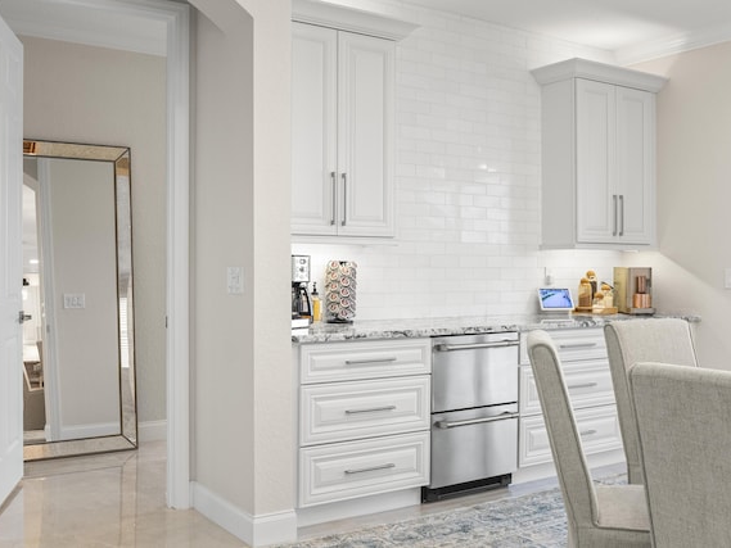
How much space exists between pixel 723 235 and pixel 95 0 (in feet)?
12.9

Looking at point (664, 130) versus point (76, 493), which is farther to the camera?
point (664, 130)

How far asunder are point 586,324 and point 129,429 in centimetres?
307

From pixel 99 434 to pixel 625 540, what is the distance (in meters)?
4.05

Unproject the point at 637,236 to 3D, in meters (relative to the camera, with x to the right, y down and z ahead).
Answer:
(1.83, -0.25, 5.22)

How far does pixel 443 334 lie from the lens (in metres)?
3.84

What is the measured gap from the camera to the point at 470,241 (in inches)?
189

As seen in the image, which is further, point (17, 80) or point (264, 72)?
point (17, 80)

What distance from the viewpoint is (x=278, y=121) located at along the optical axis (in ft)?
11.0

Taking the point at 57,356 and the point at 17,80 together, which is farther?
the point at 57,356

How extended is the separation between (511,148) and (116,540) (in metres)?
3.27

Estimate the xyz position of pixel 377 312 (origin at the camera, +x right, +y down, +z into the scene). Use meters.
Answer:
(0.07, 0.22, 4.44)

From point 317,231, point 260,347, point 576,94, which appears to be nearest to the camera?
point 260,347

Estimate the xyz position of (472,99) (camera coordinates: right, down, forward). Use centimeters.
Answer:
(66, -108, 480)

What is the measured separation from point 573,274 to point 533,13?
175 centimetres

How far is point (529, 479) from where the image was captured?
4.33m

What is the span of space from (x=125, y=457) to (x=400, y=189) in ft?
8.04

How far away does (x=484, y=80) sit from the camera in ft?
15.9

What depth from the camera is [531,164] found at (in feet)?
16.7

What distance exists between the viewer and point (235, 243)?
3440 millimetres

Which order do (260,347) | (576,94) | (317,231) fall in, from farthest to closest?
1. (576,94)
2. (317,231)
3. (260,347)

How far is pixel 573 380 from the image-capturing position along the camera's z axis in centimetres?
440

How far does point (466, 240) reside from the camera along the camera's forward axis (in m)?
4.79
